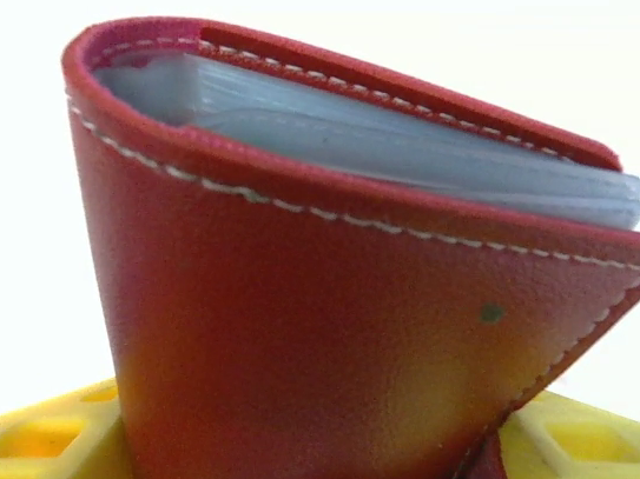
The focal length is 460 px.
I want to know how far the spot at pixel (512, 359) is from the spot at pixel (222, 13). [cm] A rough figure will do. Reply in plain English.
=> Best guess: 12 centimetres.
I want to know how far the spot at pixel (137, 11) is from the spot at pixel (446, 266). [cm] A rough figure will do. Reply in plain English.
=> Best guess: 13 centimetres.
I want to know how far the spot at pixel (464, 85) is from the spot at pixel (43, 118). [cm] A rough figure will do. Reply in plain English.
=> Best guess: 14 centimetres.
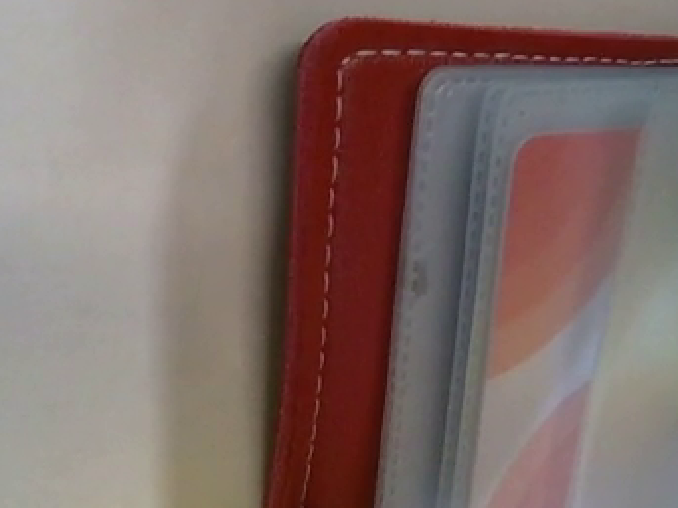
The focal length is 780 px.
I want to know how far the spot at pixel (252, 28) is from the spot at pixel (305, 378). [cm] A rough figure will do. Reply in plain English.
=> Best guess: 4 centimetres.
I want to know how far the spot at pixel (252, 40) is from the spot at pixel (78, 214). [cm] A rough figure will do. Reply in plain English.
=> Best guess: 2 centimetres.
I want to know how far the spot at pixel (435, 317) is from the spot at pixel (293, 427). [cm] A rough figure will do. Reply in plain English.
=> Best guess: 2 centimetres.
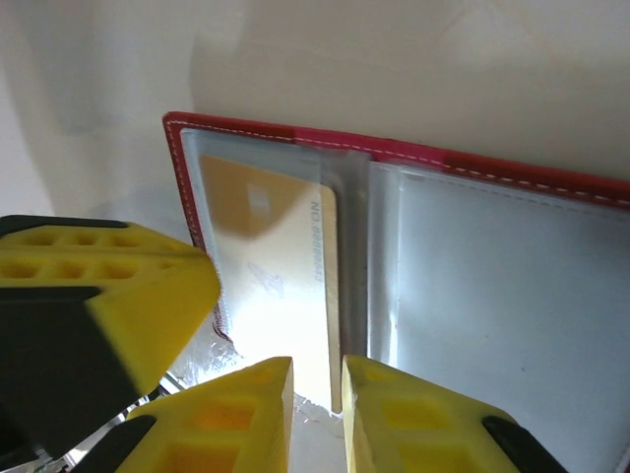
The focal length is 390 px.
I want to know how far the spot at pixel (212, 269) is from the spot at pixel (505, 80). [cm] A rough figure will do. Reply in plain English.
=> Best guess: 10 centimetres.
I want to know how far the spot at pixel (624, 243) is from the spot at pixel (133, 336). [cm] A rough figure will do. Reply in plain English.
=> Best guess: 11 centimetres.
I want to know how far the spot at pixel (96, 425) is from the spot at pixel (17, 139). [cm] A rough figure will do. Reply in plain English.
=> Best guess: 29 centimetres.
